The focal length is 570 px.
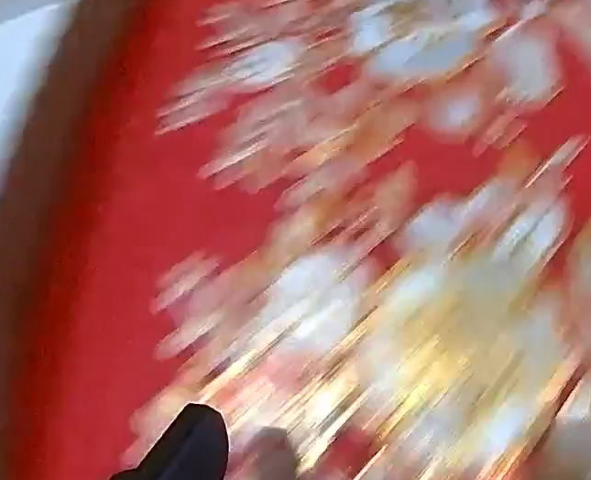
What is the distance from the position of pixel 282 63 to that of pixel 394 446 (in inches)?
4.85

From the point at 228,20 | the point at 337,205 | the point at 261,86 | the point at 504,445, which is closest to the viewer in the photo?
the point at 504,445

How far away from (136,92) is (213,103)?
0.125 feet

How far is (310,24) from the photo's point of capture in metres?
0.185

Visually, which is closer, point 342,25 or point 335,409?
point 335,409

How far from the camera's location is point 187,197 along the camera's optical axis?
0.170 m

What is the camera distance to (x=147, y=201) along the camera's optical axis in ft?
0.577

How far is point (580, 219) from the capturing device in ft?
0.412

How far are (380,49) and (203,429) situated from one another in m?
0.122

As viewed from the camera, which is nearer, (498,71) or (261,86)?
(498,71)

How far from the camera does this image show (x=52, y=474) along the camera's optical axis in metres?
0.150

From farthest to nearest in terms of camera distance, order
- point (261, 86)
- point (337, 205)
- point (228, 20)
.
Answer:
point (228, 20) > point (261, 86) > point (337, 205)

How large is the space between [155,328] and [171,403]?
2.2 cm

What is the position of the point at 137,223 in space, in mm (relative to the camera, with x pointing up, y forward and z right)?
(5, 173, -50)

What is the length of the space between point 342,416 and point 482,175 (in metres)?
0.070

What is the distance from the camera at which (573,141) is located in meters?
0.134

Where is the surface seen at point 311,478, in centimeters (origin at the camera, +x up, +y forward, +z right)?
(-5.5, 12.4, 0.2)

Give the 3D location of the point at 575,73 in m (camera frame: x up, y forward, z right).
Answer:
(0.049, 0.142, 0.078)

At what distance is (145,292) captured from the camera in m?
0.162

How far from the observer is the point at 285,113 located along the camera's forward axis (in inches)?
6.72

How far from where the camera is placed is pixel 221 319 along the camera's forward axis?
14.9 centimetres

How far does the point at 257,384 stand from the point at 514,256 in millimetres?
71

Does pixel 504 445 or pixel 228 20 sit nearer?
pixel 504 445
